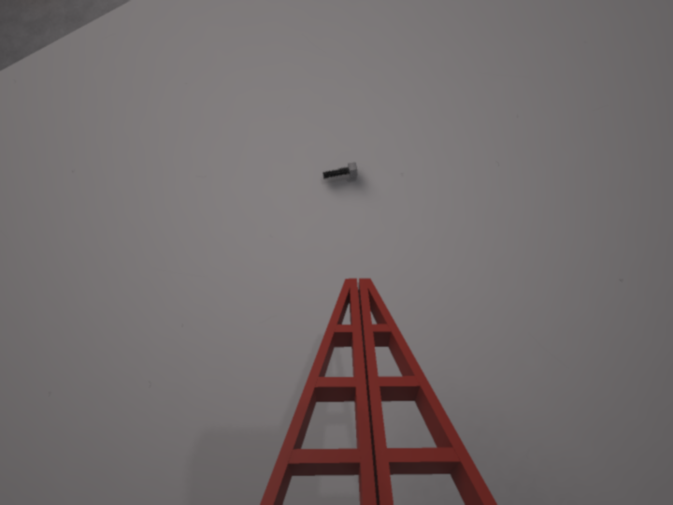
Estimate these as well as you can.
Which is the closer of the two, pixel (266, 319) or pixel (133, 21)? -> I'd say pixel (266, 319).
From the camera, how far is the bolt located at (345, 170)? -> About 21.3 cm from the camera.
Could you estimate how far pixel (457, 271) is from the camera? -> Pixel (457, 271) sits about 20.1 cm away.
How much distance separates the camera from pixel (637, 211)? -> 20.2 cm from the camera.
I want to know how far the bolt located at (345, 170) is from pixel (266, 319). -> Best guess: 11.1 cm.
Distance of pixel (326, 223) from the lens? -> Around 21.3 cm.
